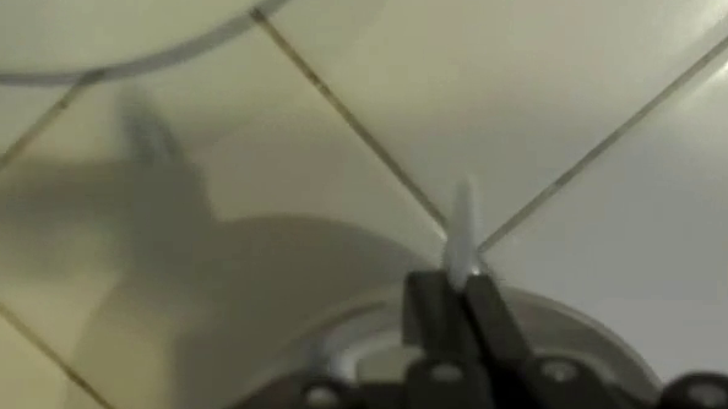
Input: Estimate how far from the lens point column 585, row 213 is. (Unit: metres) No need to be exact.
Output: Close to 0.27 m.
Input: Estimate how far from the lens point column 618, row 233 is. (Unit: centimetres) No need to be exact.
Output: 28 cm from the camera.
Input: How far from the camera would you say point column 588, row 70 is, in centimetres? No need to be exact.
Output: It's 26 cm away.
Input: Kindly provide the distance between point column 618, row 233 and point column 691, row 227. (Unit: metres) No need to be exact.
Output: Roughly 0.02 m.
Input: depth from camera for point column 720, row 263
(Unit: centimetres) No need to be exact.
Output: 28 cm from the camera.
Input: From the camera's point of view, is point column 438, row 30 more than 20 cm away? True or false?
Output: True.
